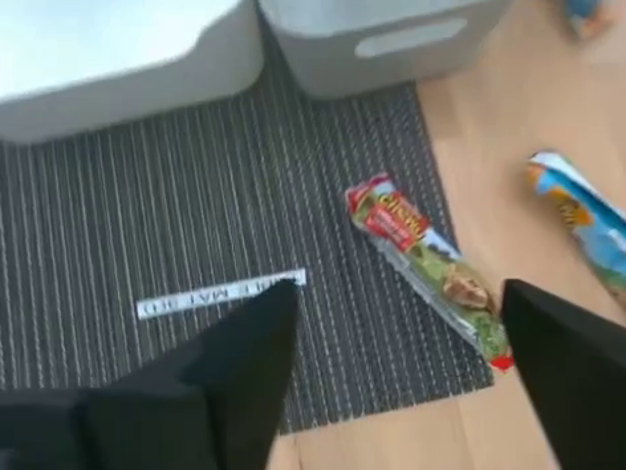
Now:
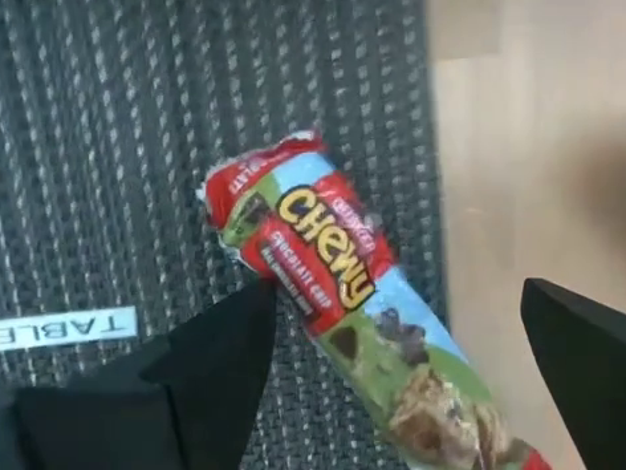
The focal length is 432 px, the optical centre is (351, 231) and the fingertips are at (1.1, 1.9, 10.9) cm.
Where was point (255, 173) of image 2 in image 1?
[364, 191]
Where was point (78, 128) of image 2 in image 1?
[278, 188]
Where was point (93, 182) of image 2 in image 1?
[284, 212]
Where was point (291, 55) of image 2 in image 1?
[369, 147]
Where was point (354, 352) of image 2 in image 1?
[422, 255]
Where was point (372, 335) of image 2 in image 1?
[428, 250]
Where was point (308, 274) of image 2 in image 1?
[396, 225]
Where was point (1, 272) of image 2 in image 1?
[243, 257]
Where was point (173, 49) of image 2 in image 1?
[317, 151]
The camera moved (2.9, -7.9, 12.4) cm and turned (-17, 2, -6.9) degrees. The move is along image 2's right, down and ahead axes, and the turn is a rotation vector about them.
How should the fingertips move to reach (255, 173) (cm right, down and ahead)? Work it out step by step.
Same point in image 1: (364, 191)
Lens distortion: small
With the camera's turn undone = (364, 191) rotated by (17, -2, 6.9) degrees = (362, 55)
Shift in y = 55 - 173 = -118 px
Pixels from centre = 55 - 231 = -176 px
Depth = (focal length * move down - pixels from centre * move ahead) / shift = (432 * (-7.9) - (-176) * 12.4) / (-118) = (-3412.8 - (-2182.4)) / (-118) = -1230.4 / (-118) = 10.4 cm
Right of the camera = (x - centre x) * depth / focal length = (255 - 351) * 10.4 / 432 = -2.3 cm
Down from the camera = (y - centre y) * depth / focal length = (173 - 231) * 10.4 / 432 = -1.4 cm
From the fingertips = (right, down, depth) - fingertips = (-2.3, -1.4, 10.4) - (1.1, 1.9, 10.9) = (-3.4, -3.3, -0.5) cm
Between the fingers? no
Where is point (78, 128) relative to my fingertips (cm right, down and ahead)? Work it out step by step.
Same point in image 1: (278, 188)
Lens distortion: small
With the camera's turn undone = (278, 188) rotated by (17, -2, 6.9) degrees = (270, 39)
Shift in x = 270 - 78 = 192 px
Pixels from centre = 270 - 351 = -81 px
Depth = (focal length * move right - pixels from centre * move ahead) / shift = (432 * 2.9 - (-81) * 12.4) / 192 = (1252.8 - (-1004.4)) / 192 = 2257.2 / 192 = 11.8 cm
Right of the camera = (x - centre x) * depth / focal length = (78 - 351) * 11.8 / 432 = -7.5 cm
Down from the camera = (y - centre y) * depth / focal length = (128 - 231) * 11.8 / 432 = -2.8 cm
From the fingertips = (right, down, depth) - fingertips = (-7.5, -2.8, 11.8) - (1.1, 1.9, 10.9) = (-8.6, -4.7, 0.9) cm
Between the fingers? no
